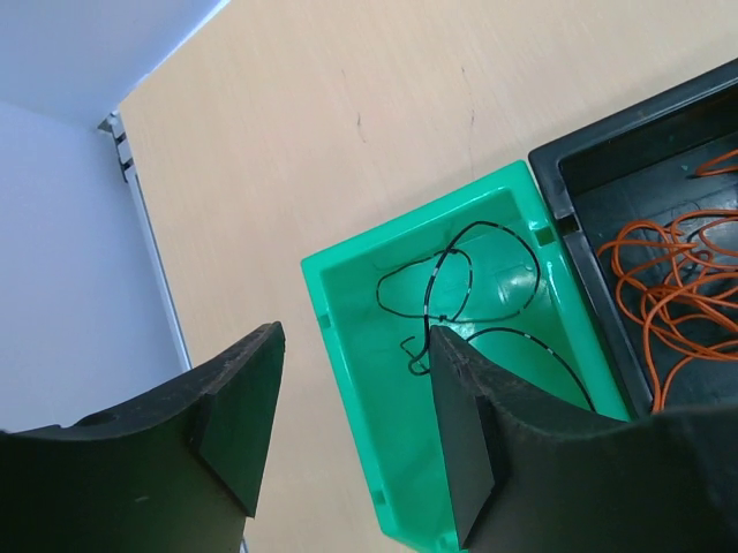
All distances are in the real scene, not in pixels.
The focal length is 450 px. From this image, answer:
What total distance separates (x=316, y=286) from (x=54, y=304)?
25.0 centimetres

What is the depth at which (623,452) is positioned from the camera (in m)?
0.042

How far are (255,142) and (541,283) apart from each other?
23.8 centimetres

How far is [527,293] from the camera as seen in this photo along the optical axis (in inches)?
10.22

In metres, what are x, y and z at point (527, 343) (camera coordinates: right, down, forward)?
(0.090, 0.035, 0.260)

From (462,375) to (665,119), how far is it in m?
0.143

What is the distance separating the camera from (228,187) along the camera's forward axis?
363 mm

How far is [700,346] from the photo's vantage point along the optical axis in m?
0.212

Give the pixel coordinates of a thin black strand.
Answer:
[469, 275]

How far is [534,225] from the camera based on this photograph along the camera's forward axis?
0.186 meters

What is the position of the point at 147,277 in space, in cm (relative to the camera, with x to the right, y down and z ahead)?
(-21.7, -0.6, 43.2)

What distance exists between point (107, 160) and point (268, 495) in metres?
0.356

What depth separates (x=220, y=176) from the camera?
367 mm

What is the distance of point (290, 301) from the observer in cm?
33.6

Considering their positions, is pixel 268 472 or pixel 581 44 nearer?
pixel 581 44

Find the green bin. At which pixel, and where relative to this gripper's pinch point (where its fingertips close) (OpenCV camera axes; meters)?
(358,346), offset (-0.002, 0.018, 0.093)

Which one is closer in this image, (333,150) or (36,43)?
(333,150)

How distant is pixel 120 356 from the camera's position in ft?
1.240
